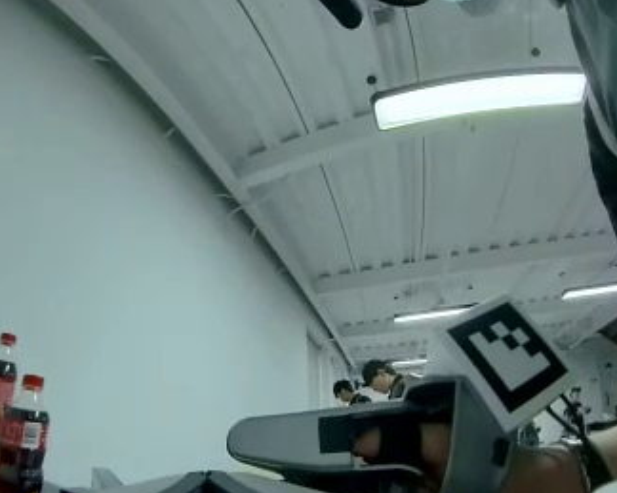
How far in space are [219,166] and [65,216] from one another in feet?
3.838

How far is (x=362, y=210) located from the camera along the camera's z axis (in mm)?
2750

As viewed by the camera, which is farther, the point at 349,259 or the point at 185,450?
the point at 349,259

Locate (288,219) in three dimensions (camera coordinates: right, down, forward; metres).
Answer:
(-0.177, -0.247, 2.763)

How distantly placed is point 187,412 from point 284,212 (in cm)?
191.7

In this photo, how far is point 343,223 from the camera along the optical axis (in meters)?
2.893

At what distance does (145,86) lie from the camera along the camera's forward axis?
52.79 inches

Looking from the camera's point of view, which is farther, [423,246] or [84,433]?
[423,246]

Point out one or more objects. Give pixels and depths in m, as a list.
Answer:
- cola bottles [23, 429]: 0.165 m

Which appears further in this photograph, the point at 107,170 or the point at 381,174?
the point at 381,174

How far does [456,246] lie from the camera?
3.292m

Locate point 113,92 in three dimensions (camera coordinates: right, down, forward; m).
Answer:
(-0.910, -0.876, 1.254)

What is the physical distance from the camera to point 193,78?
1576 mm

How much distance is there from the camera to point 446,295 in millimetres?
4018

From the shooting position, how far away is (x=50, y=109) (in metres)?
0.844

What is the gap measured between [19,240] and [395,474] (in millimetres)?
1038

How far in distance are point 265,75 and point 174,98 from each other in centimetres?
54.2

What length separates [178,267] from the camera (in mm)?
1398
